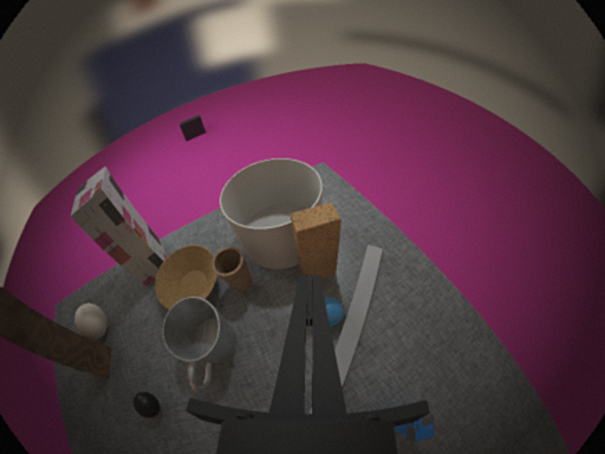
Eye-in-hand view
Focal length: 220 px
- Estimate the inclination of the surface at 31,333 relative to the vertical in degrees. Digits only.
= 0
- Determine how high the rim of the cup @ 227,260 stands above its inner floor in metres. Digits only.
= 0.063
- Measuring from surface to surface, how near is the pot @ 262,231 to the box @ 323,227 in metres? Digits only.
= 0.005
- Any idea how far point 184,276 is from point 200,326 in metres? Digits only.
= 0.104
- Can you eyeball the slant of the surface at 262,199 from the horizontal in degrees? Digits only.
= 88
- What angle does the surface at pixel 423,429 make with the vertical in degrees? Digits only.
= 90
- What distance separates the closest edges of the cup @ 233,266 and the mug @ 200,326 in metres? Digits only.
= 0.039
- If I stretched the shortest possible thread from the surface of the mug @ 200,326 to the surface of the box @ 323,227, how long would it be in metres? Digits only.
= 0.123
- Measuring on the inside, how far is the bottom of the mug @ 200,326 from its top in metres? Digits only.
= 0.069
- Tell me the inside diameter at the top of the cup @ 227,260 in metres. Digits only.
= 0.039
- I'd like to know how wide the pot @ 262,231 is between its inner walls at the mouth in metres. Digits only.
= 0.147
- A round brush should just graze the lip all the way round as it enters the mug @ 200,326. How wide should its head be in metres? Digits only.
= 0.080
